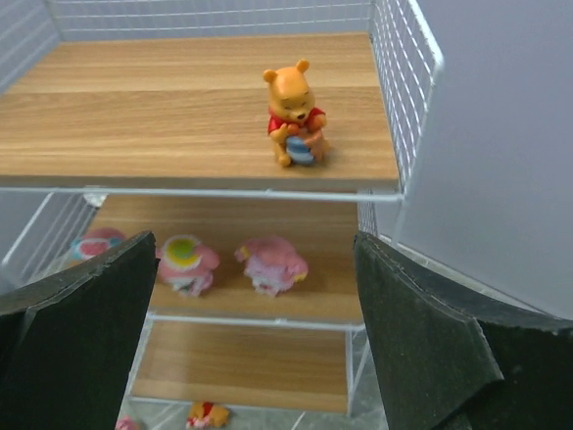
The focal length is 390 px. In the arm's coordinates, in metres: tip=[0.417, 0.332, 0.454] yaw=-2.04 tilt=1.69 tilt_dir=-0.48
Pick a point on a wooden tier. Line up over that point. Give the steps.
Wooden tier: at (156, 114)
Going straight down, the gripper lands at: (259, 274)
Offset right in the image ≈ -0.072 m
Offset up in the image ≈ 0.131 m
Image right, in the arm's axes = (cos(yaw), sin(yaw)) = (cos(-2.04), sin(-2.04)) = (-0.452, -0.892)
Image up, in the arm's axes = (-sin(yaw), cos(yaw)) = (0.892, -0.452)
Move = offset right × image right + offset up × image up = -0.072 × (-0.452, -0.892) + 0.131 × (0.892, -0.452) = (0.149, 0.005) m
New position = tip + move = (0.417, 0.332) + (0.149, 0.005) = (0.566, 0.337) m
Length of the move = √(0.149² + 0.005²) = 0.149 m
Already lined up (within 0.02 m)? 0.149 ≥ 0.02, so no
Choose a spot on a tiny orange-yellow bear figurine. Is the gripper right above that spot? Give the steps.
Tiny orange-yellow bear figurine: at (297, 121)
Going straight down, the gripper lands at: (259, 274)
Offset right in the image ≈ 0.021 m
Offset up in the image ≈ 0.071 m
Image right, in the arm's axes = (cos(yaw), sin(yaw)) = (cos(-2.04), sin(-2.04)) = (-0.452, -0.892)
Image up, in the arm's axes = (-sin(yaw), cos(yaw)) = (0.892, -0.452)
Move = offset right × image right + offset up × image up = 0.021 × (-0.452, -0.892) + 0.071 × (0.892, -0.452) = (0.054, -0.051) m
New position = tip + move = (0.417, 0.332) + (0.054, -0.051) = (0.471, 0.281) m
Length of the move = √(0.054² + (-0.051)²) = 0.074 m
Lined up (within 0.02 m)? 0.074 ≥ 0.02, so no
